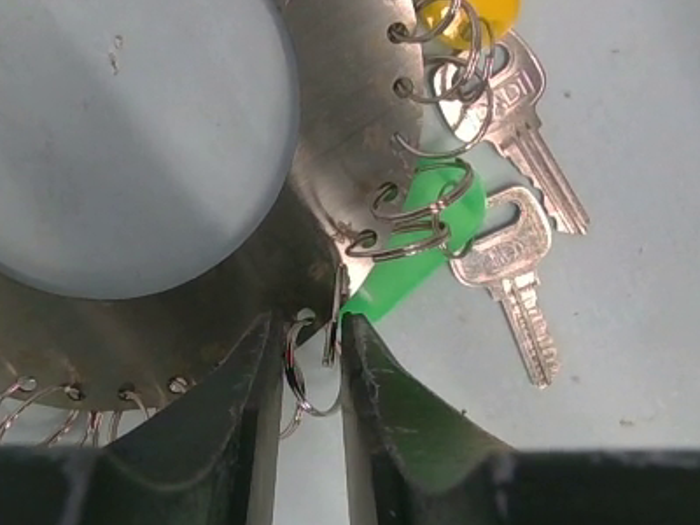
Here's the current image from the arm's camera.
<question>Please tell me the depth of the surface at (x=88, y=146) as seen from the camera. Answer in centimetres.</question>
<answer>It's 14.6 centimetres away.</answer>
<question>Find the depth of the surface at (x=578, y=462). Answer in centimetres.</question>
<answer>Looks like 3.6 centimetres.</answer>
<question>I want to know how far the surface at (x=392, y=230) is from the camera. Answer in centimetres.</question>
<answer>Somewhere near 15.8 centimetres.</answer>
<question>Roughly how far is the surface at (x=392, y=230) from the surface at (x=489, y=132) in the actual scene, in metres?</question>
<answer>The distance is about 0.031 metres.</answer>
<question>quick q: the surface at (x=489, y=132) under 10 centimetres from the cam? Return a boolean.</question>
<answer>false</answer>
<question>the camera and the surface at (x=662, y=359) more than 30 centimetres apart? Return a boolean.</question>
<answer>false</answer>
